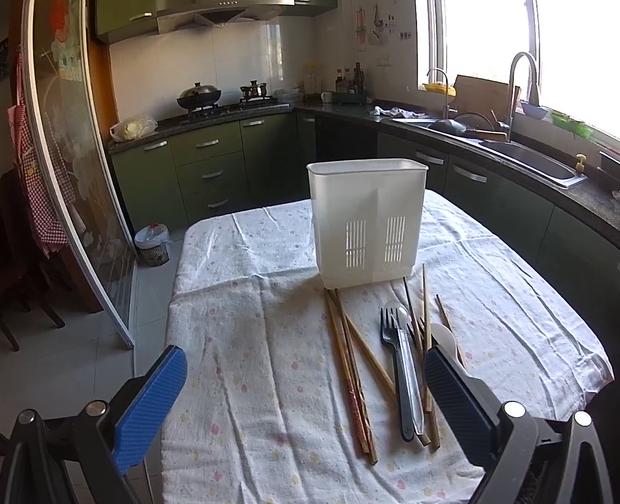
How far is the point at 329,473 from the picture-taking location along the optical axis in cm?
19.1

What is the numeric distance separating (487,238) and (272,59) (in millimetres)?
2317

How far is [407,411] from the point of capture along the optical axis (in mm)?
229

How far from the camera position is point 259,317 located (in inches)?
13.82

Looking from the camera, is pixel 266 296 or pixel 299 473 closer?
pixel 299 473

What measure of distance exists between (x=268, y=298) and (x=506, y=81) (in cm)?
157.3

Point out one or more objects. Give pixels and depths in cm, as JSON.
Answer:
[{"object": "floral tablecloth", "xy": [260, 384], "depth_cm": 27.1}]

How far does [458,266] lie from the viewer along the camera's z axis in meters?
0.42

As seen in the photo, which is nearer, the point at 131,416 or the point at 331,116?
the point at 131,416

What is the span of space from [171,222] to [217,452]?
74.92 inches

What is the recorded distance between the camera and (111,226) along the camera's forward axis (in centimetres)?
134.3

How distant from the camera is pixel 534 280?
377mm

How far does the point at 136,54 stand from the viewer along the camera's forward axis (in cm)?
150.7

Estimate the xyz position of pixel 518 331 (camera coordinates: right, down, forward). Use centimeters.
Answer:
(27.9, 10.0, 29.7)

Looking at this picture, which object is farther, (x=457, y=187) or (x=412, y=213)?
(x=457, y=187)

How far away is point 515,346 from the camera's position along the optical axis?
280 millimetres

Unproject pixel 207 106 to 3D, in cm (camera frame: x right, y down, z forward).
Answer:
(-71.8, -104.9, 176.8)

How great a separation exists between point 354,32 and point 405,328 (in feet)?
7.36
